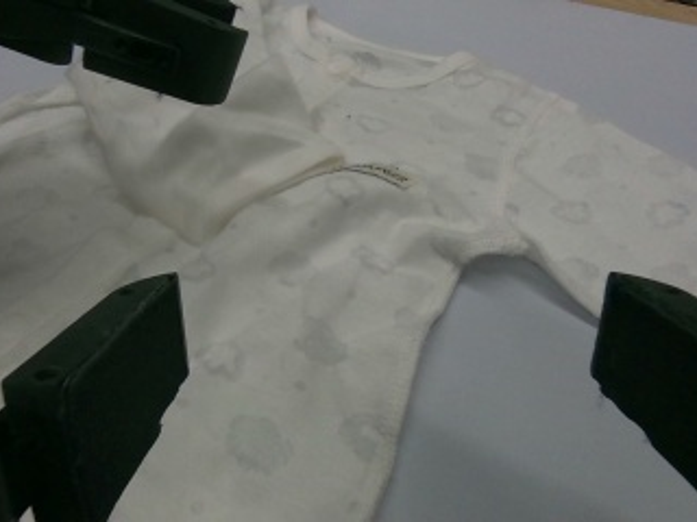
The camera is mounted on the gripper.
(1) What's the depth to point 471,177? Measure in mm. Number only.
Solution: 209
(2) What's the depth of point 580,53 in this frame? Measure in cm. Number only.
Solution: 28.4
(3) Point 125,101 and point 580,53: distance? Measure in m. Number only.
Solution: 0.263
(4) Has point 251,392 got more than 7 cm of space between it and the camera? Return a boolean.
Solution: true
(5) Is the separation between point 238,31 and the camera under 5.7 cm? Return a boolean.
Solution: false
